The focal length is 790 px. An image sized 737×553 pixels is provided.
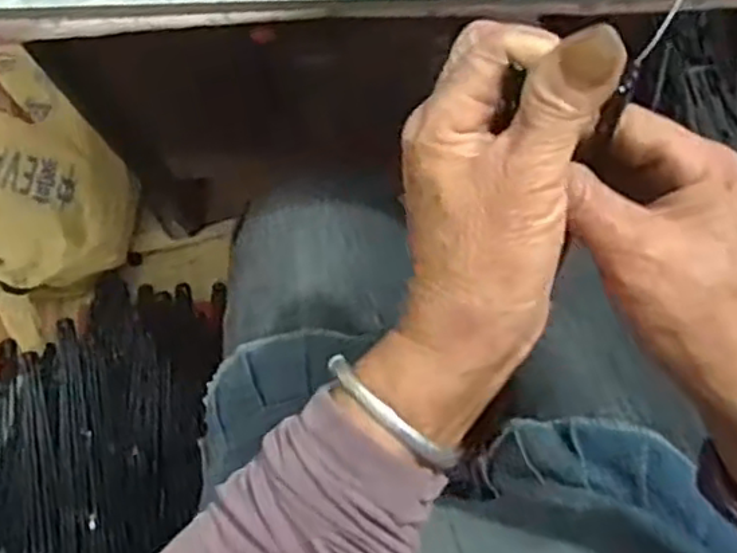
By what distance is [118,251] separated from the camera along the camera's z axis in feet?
3.389

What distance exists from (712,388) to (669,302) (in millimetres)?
38

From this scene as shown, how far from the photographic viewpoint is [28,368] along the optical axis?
3.235 feet

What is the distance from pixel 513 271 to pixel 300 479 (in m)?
0.103

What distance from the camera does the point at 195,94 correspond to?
104.6 cm

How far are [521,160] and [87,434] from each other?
83.5 cm

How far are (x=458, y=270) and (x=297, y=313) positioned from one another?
28.6 cm

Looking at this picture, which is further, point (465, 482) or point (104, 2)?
point (465, 482)

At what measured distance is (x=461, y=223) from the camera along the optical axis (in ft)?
0.861

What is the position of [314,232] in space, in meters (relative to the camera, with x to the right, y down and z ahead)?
(-0.039, -0.033, 0.553)

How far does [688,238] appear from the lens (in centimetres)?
28.9

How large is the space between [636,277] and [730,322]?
3.5 centimetres

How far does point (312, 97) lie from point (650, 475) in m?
0.695

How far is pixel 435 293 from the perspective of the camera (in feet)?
0.883

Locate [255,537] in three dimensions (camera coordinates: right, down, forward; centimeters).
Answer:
(-4.0, 9.0, 28.4)

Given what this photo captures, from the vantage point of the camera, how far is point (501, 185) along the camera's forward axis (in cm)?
25.8

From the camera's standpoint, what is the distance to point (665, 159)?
0.293m

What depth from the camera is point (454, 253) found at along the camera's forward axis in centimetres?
26.4

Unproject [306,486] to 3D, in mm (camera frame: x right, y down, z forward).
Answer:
(-22, 71, 281)
